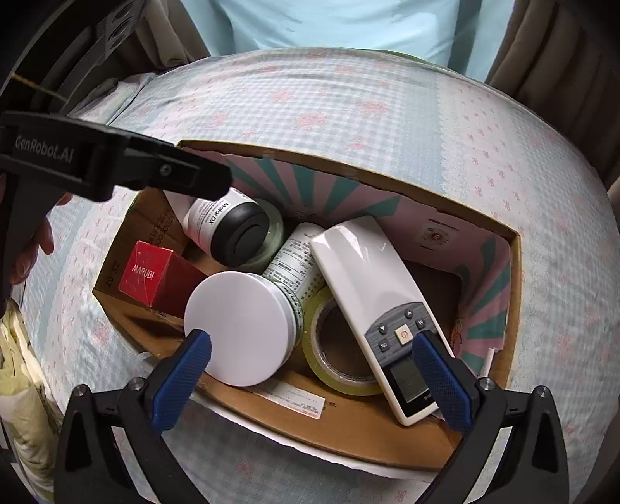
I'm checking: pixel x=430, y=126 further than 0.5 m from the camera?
no

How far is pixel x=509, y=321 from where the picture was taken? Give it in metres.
around 0.105 m

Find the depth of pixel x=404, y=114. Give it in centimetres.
around 28.4 cm

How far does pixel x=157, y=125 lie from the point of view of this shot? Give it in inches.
around 14.9 in

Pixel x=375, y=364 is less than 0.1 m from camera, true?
no

